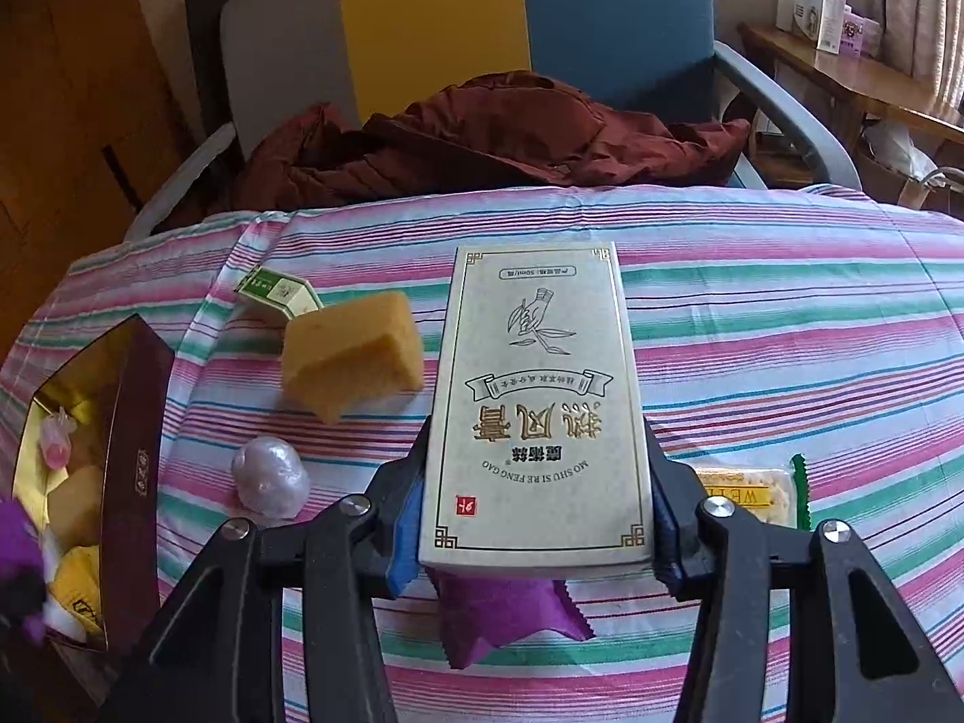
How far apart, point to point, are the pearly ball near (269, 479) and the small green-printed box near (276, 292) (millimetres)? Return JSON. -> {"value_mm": 145}
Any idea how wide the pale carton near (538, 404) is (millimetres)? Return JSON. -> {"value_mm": 51}
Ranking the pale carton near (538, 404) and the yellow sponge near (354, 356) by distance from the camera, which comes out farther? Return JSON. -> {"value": "yellow sponge"}
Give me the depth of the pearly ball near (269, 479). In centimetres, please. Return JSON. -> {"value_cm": 17.5}
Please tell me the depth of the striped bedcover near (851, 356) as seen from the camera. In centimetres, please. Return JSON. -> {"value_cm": 22.8}
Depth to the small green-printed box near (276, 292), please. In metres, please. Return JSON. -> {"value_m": 0.264}
